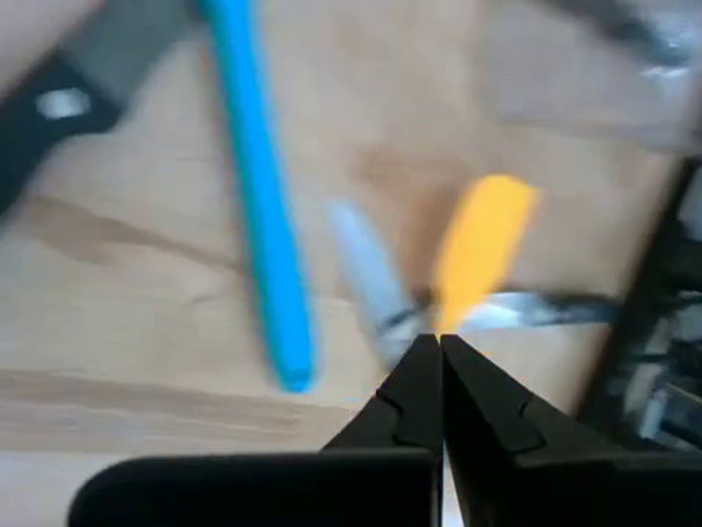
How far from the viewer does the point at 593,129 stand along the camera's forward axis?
28.1 cm

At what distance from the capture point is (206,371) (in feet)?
0.56

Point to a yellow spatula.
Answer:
[477, 245]

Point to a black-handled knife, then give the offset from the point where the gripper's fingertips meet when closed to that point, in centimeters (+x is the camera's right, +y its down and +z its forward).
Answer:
[8,147], offset (-9.8, -4.7, 0.7)

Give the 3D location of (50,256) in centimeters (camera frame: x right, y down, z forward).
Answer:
(-8.0, -0.2, 13.3)

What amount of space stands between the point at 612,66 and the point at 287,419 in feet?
0.89

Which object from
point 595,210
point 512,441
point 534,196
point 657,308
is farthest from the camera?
point 657,308

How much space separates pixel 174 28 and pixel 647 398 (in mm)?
409

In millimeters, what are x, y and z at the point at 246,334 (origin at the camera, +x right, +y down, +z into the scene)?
(-38, 26, 176)

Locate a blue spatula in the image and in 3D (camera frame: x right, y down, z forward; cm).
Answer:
(263, 220), at (-2.8, -1.4, 16.1)

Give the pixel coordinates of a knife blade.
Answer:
(364, 271)

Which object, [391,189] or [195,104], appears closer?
[195,104]

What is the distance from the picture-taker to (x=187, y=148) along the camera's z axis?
146mm

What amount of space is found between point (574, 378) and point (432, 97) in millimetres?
278

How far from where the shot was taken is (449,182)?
21.8 cm

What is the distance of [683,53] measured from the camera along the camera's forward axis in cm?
32.5

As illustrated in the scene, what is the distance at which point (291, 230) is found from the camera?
0.17 m

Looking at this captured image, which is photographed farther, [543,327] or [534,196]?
[543,327]

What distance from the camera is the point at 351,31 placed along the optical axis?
16.6cm

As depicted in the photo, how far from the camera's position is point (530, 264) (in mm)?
281

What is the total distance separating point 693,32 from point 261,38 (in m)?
0.35
